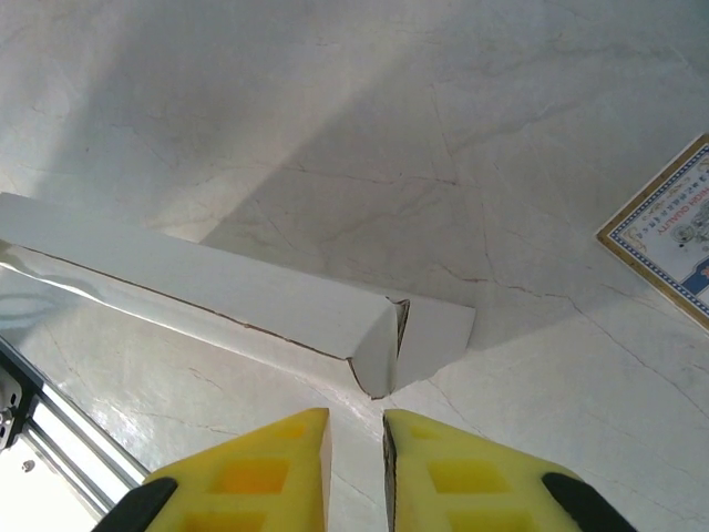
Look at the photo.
[request] How much farther into the scene does the spot at (304,67) lie than the patterned card at (665,238)?
[reply] 0.097 m
[request] Tell me if the spot at (511,425) is nearer to the camera than 0.1 m.
[reply] no
[request] Find the depth of the spot at (324,202).
[reply] 0.271 m
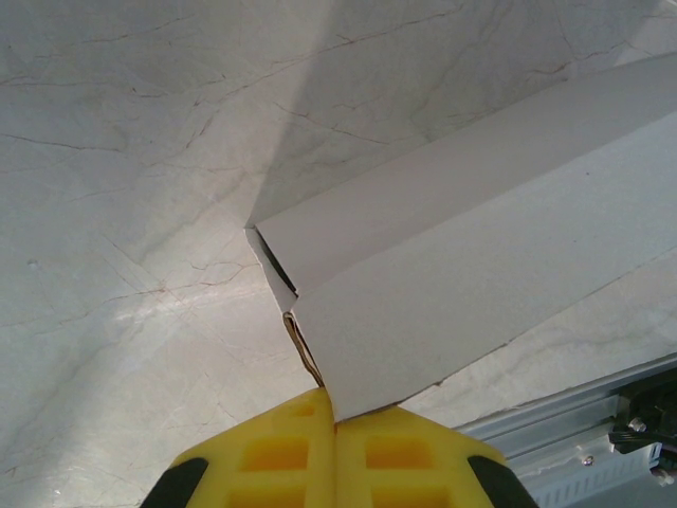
[request] Tell me if the spot at (303,62) is nearer to the camera than 0.36 m.
[reply] yes
[request] Find the depth of the spot at (175,342).
[reply] 0.212 m
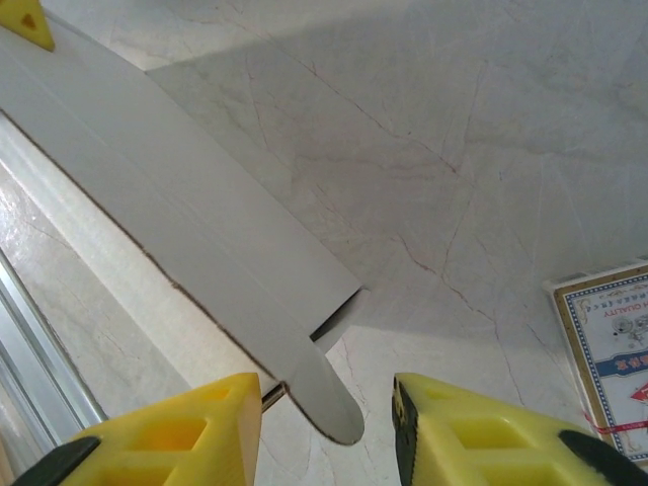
[request] Tell me if the printed packet at (608,349) is nearer to the camera than 0.1 m.
[reply] no
[request] Find the depth of the spot at (246,369).
[reply] 0.095 m
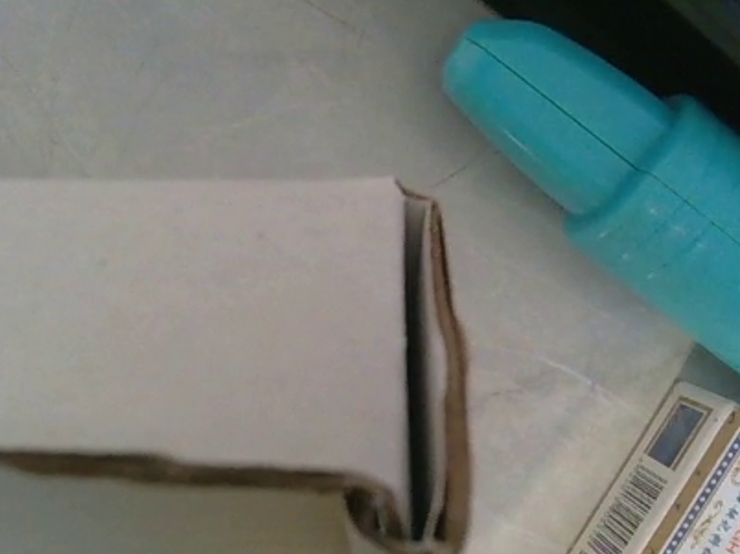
[request] Tell me if the turquoise pen at (733,242) is nearer to the camera than 0.07 m.
[reply] no
[request] Find the depth of the spot at (569,172).
[reply] 0.121 m
